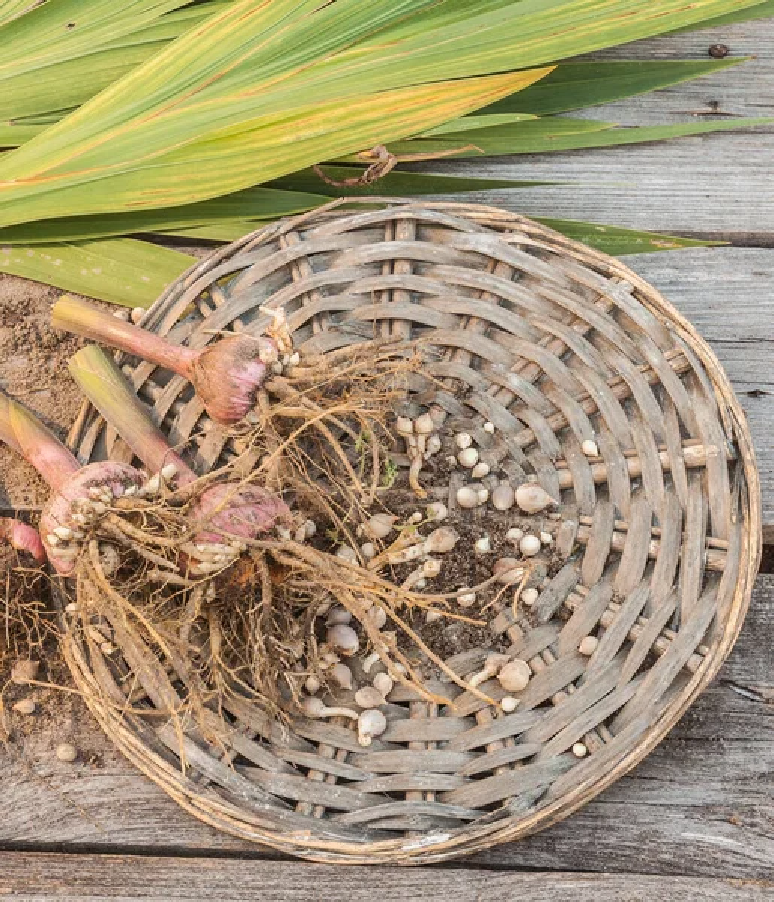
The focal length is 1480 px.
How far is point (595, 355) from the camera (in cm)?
80.9
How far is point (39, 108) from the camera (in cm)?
86.7
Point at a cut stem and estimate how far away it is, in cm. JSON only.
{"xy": [120, 335], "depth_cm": 81.0}
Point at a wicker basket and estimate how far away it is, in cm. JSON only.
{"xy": [607, 529], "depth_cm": 80.2}
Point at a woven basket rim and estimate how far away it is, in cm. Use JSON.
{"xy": [583, 786], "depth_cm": 76.7}
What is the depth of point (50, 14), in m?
0.868
